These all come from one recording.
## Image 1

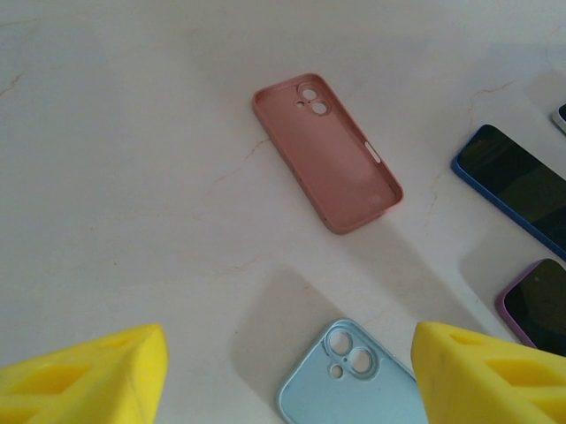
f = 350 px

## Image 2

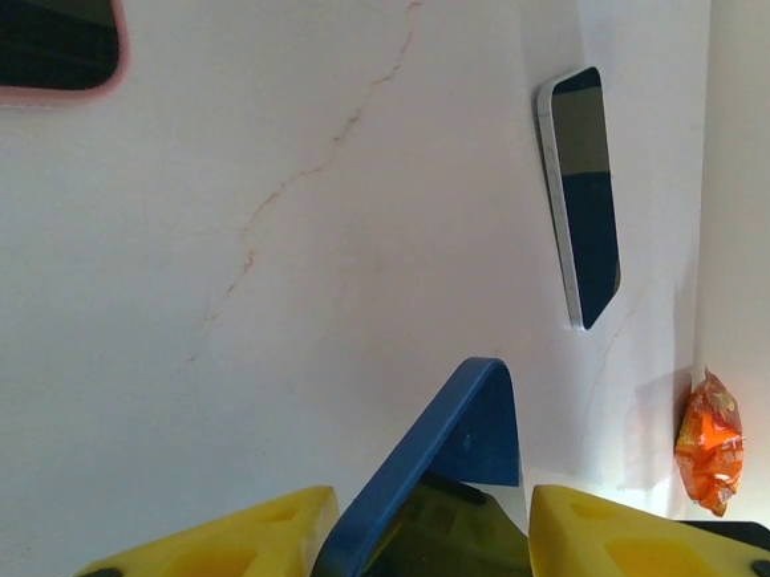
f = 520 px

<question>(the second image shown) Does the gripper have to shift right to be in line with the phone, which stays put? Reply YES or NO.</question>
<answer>YES</answer>
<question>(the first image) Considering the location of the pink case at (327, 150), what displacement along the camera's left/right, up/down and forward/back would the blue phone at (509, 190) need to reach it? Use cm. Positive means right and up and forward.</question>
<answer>[-16.4, 3.4, -0.3]</answer>
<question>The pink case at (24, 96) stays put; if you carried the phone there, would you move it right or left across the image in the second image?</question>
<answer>left</answer>
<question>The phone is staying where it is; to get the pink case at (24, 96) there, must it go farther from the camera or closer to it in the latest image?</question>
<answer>farther</answer>
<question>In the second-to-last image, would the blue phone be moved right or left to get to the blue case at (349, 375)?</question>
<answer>left</answer>
